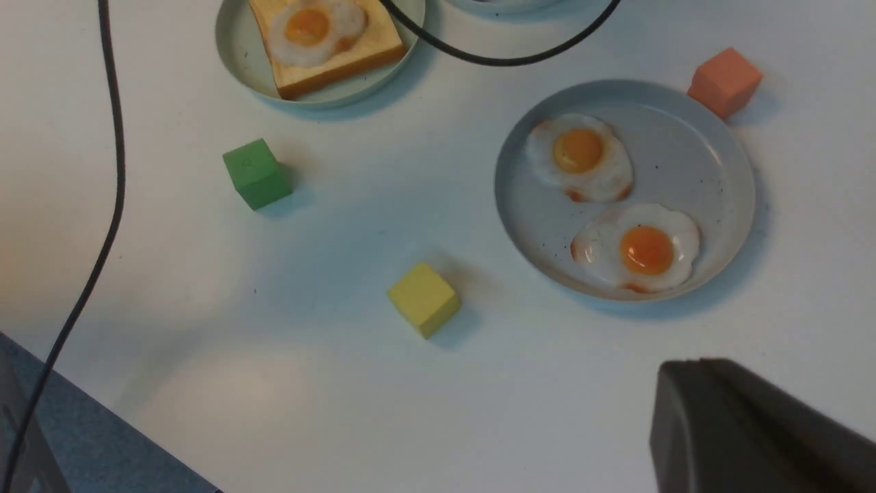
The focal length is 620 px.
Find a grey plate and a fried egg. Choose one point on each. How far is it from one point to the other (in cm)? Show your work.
Grey plate: pixel (692, 168), depth ≈ 50.9 cm
Fried egg: pixel (317, 26), depth ≈ 54.9 cm
Difference in the image plane ≈ 34.0 cm
Depth difference = 54.9 - 50.9 = 4.0 cm
Total distance = sqrt(difference in the image plane^2 + depth difference^2) = sqrt(34.0^2 + 4.0^2) = 34.2 cm
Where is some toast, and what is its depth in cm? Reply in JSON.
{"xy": [378, 50], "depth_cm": 54.5}
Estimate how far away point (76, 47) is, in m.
0.599
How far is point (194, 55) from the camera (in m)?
0.587
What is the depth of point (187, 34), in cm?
59.7
